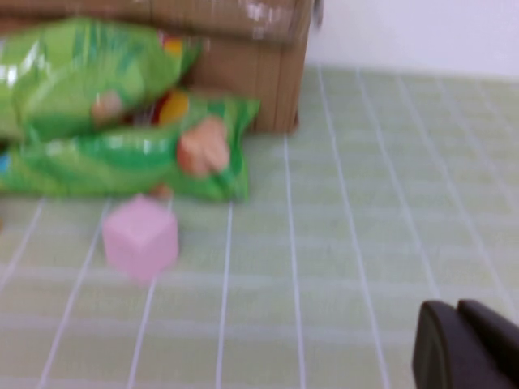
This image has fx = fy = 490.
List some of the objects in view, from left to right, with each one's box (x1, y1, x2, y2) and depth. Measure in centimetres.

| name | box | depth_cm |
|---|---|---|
| green snack bag | [0, 18, 201, 143] | 33.7 |
| green snack bag | [0, 90, 260, 200] | 35.5 |
| brown cardboard box | [0, 0, 313, 133] | 42.5 |
| pink cube | [102, 195, 178, 284] | 31.0 |

